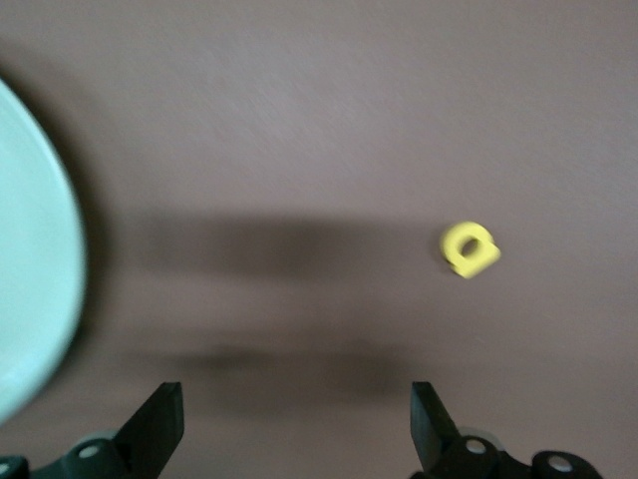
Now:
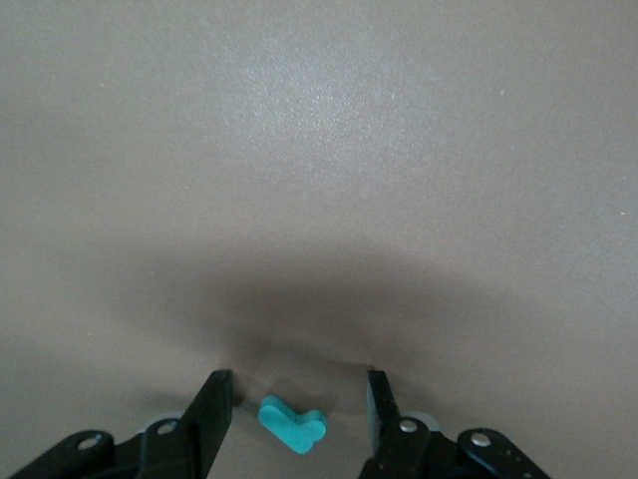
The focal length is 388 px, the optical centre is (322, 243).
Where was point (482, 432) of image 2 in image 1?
on the gripper
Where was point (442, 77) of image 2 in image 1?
[509, 321]
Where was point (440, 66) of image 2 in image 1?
[506, 315]
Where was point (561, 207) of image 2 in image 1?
[599, 372]
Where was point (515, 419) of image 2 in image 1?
out of view
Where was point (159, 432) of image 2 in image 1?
on the gripper
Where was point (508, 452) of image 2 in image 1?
on the gripper
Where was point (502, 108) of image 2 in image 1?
[550, 327]
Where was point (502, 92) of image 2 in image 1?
[548, 318]
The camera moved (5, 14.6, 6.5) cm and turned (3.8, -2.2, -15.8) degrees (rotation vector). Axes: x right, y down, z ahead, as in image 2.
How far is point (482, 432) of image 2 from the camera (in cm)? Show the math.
In image 1: it moves with the camera, so can't triangulate
Estimated depth ≈ 10.6 cm
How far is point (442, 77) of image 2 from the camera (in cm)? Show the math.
In image 1: (509, 321)
Lens distortion: small
With the camera's turn undone = (509, 321) rotated by (-3.8, 2.2, 15.8) degrees = (498, 402)
Disparity in y = 402 − 77 = 325 px
Pixels from centre = 402 − 243 = 159 px
Depth = (focal length × move down − pixels from centre × move ahead) ÷ disparity = (388 × 14.6 − 159 × 6.5) ÷ 325 = (5664.8 − 1033.5) ÷ 325 = 4631.3 ÷ 325 = 14.3 cm
